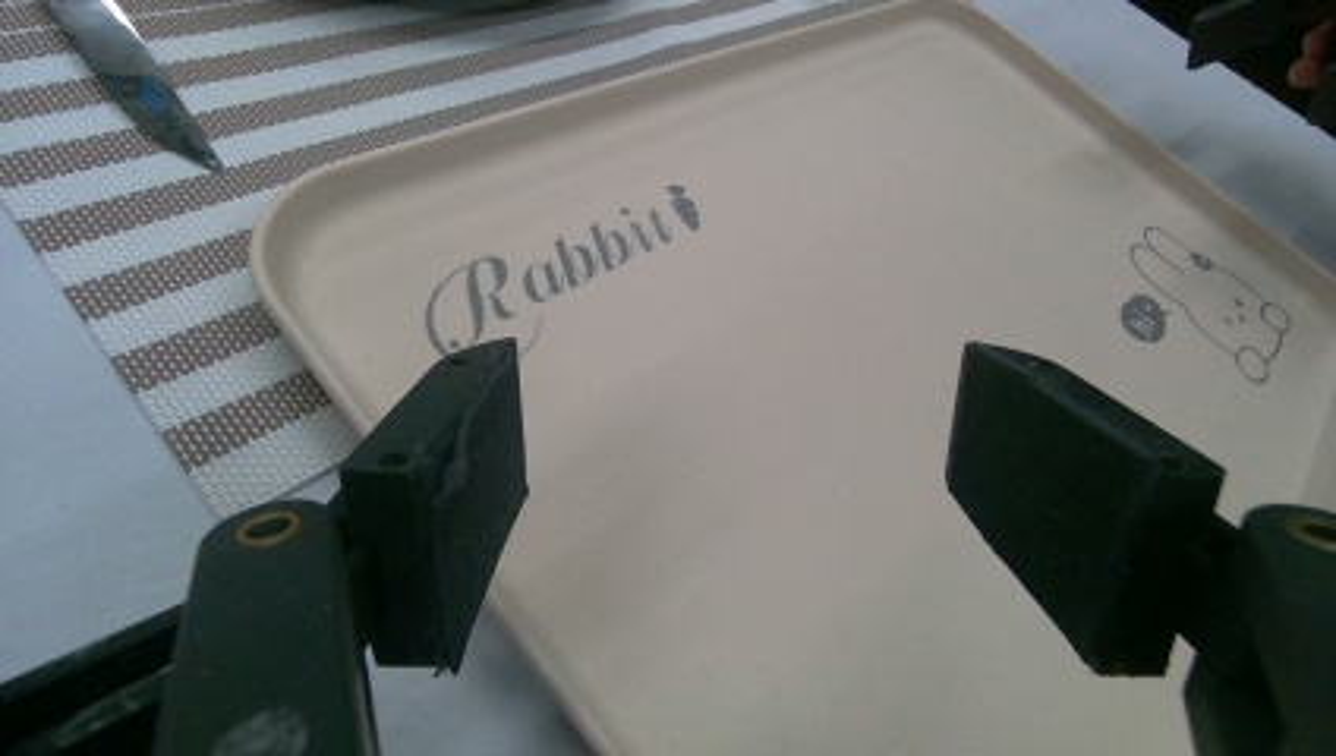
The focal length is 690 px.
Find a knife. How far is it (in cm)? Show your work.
Pixel: (146, 99)
Edge pixels: (118, 95), (159, 66)
Size in pixels = √((159 - 118)² + (95 - 66)²) = 50 px
Physical size ≈ 1.4 cm
Distance = focal length · physical size / size in pixels = 690 · 1.4 / 50 = 19.3 cm
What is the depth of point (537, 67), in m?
0.246
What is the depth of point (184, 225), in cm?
16.9
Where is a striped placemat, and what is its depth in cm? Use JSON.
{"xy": [322, 80], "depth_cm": 21.2}
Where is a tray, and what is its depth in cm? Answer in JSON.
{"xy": [842, 196], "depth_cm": 25.2}
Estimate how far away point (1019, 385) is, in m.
0.091
